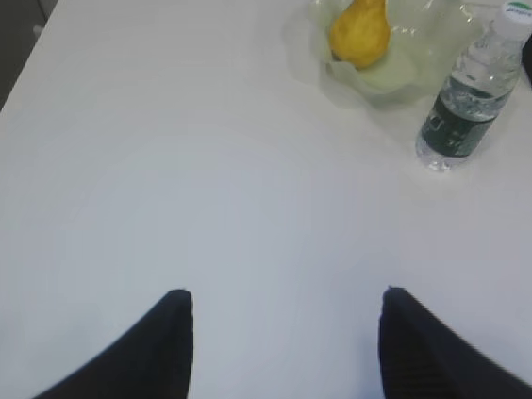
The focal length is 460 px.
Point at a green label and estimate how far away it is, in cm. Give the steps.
Location: (453, 135)
Endpoints: (428, 117), (478, 142)
Apparent size = sqrt((478 - 428)^2 + (142 - 117)^2) = 56 px
True size ≈ 5.4 cm
Distance = focal length * true size / apparent size = 460 * 5.4 / 56 = 44.4 cm
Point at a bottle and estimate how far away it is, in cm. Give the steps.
Location: (473, 94)
Endpoints: (452, 72), (505, 100)
Apparent size = sqrt((505 - 452)^2 + (100 - 72)^2) = 60 px
True size ≈ 5.4 cm
Distance = focal length * true size / apparent size = 460 * 5.4 / 60 = 41.4 cm
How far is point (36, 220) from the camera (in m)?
0.43
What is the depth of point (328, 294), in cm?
40.9
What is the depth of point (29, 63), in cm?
53.5
